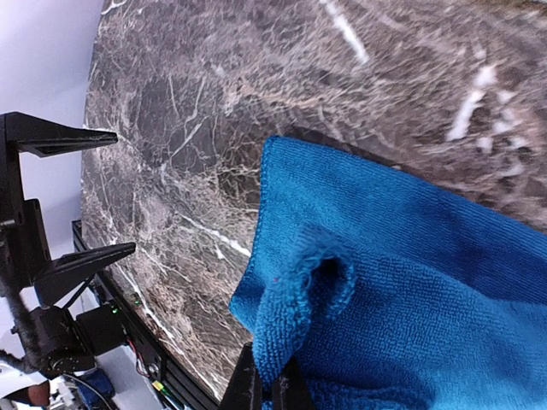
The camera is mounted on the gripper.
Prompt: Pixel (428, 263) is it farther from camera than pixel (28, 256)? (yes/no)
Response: No

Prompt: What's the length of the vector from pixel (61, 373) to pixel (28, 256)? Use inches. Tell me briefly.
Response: 8.0 inches

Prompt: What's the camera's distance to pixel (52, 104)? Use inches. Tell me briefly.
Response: That's 13.1 inches.

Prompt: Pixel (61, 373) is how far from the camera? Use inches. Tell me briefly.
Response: Estimated at 9.9 inches.

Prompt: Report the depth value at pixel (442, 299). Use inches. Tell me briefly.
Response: It's about 3.9 inches away.

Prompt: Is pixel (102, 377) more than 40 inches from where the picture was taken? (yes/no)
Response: No

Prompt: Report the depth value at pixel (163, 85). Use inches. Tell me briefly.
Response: 8.7 inches.

